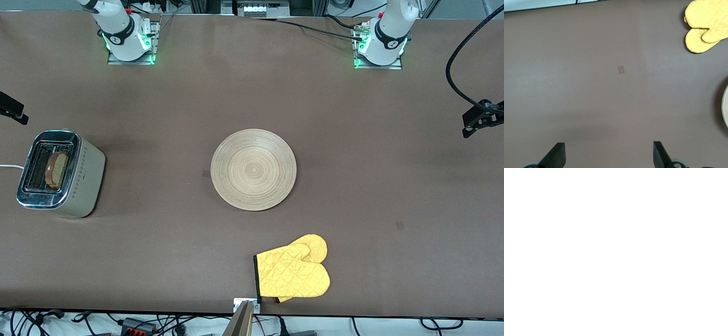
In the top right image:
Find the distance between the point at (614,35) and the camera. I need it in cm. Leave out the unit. 60.0
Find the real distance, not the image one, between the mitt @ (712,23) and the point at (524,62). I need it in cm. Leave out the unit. 75.6
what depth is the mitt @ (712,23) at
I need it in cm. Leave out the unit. 54.6
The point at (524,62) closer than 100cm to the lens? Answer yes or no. yes
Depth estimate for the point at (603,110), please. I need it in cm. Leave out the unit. 59.9
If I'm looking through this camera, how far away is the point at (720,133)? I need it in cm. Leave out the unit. 56.3
